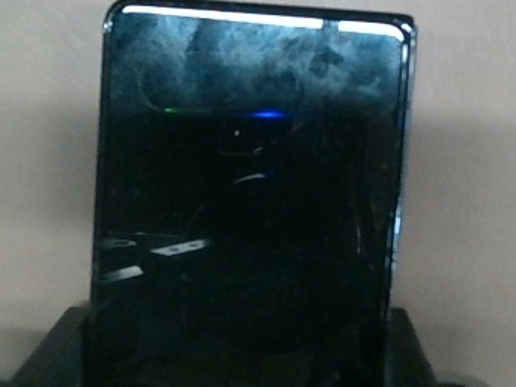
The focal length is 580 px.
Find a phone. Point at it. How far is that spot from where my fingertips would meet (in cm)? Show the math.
Where the fingertips would meet: pixel (240, 332), depth ≈ 16.4 cm
Phone: pixel (253, 125), depth ≈ 12.8 cm
Forward = object depth - fingertip depth = 12.8 - 16.4 = -3.6 cm
Right of the fingertips ≈ 0.5 cm
Down from the fingertips ≈ -5.8 cm
Straight-line distance = sqrt(forward^2 + right^2 + down^2) = sqrt((-3.6)^2 + 0.5^2 + (-5.8)^2) = 6.8 cm
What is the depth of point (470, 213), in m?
0.149
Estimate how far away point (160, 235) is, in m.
0.131
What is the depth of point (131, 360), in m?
0.134
